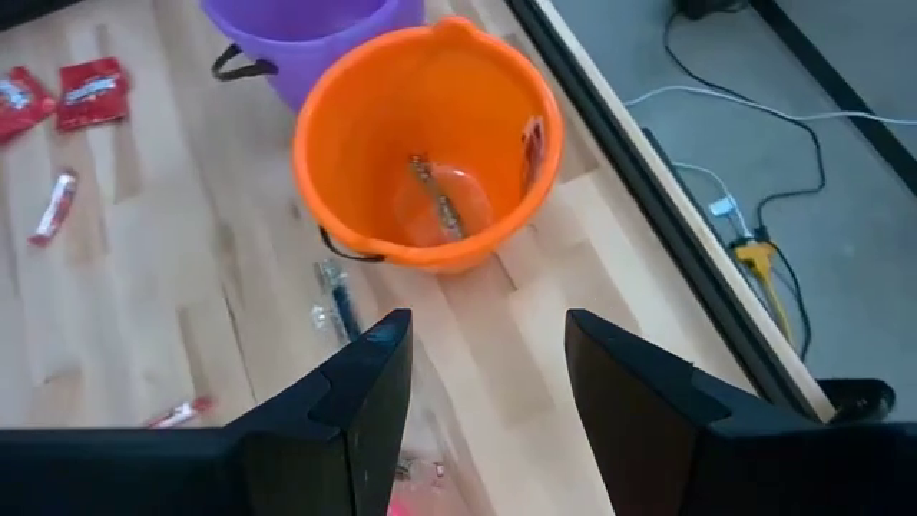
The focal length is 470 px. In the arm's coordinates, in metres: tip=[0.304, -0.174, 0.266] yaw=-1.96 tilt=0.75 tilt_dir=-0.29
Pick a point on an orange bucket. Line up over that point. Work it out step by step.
Orange bucket: pixel (430, 144)
Going straight down, the gripper lands at: (502, 411)
Gap right in the picture ≈ -0.053 m
Gap up in the picture ≈ 0.208 m
Picture right, in the arm's axes = (cos(yaw), sin(yaw)) = (cos(-1.96), sin(-1.96)) = (-0.379, -0.925)
Picture up, in the arm's axes = (-sin(yaw), cos(yaw)) = (0.925, -0.379)
Move = gap right × picture right + gap up × picture up = -0.053 × (-0.379, -0.925) + 0.208 × (0.925, -0.379) = (0.212, -0.030) m
Goal = tip + move = (0.304, -0.174) + (0.212, -0.030) = (0.516, -0.204) m
Length of the move = √(0.212² + (-0.030)²) = 0.214 m
Lined up already (within 0.02 m)? 0.214 ≥ 0.02, so no
